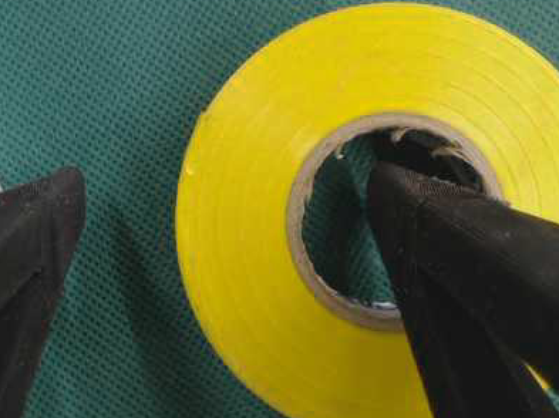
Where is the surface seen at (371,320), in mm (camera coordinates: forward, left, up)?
(150, -15, -18)

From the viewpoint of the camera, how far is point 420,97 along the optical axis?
0.484 feet

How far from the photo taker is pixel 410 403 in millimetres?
150

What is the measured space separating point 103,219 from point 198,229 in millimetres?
27

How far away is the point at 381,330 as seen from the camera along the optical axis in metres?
0.150

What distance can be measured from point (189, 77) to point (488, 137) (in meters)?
0.054

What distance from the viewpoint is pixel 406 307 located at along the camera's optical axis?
15.1 centimetres

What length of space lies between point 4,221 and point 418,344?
0.067 m

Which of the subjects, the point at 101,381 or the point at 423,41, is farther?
the point at 101,381

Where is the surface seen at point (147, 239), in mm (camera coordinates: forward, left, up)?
(166, 24, -6)

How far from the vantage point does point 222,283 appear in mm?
148

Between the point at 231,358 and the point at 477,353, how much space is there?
0.039 metres

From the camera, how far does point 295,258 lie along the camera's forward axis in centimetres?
14.9

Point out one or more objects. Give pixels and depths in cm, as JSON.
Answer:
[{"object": "yellow tape", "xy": [242, 196], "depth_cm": 14.7}]

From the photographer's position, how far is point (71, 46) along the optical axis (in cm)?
16.4

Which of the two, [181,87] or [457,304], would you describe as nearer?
[457,304]

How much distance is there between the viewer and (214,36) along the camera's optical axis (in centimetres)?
16.5
